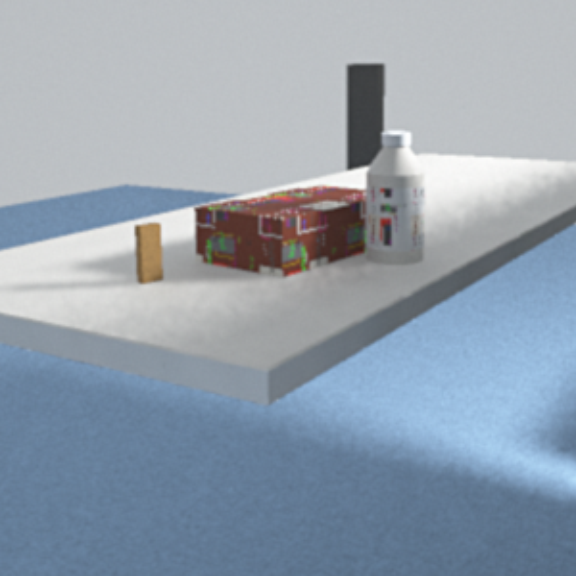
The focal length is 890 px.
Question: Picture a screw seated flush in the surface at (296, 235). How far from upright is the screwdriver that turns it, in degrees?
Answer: 90 degrees

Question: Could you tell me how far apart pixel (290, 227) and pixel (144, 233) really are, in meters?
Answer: 0.15 meters

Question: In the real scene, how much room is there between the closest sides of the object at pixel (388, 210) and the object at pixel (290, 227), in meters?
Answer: 0.01 meters

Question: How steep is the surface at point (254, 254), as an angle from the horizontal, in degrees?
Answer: 90 degrees

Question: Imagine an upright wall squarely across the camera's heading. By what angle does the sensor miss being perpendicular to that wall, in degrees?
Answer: 75 degrees

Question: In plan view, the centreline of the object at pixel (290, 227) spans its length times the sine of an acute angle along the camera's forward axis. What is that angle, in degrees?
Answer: 51 degrees

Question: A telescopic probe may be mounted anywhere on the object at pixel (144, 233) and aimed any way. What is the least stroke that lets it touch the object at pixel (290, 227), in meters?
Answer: 0.08 meters

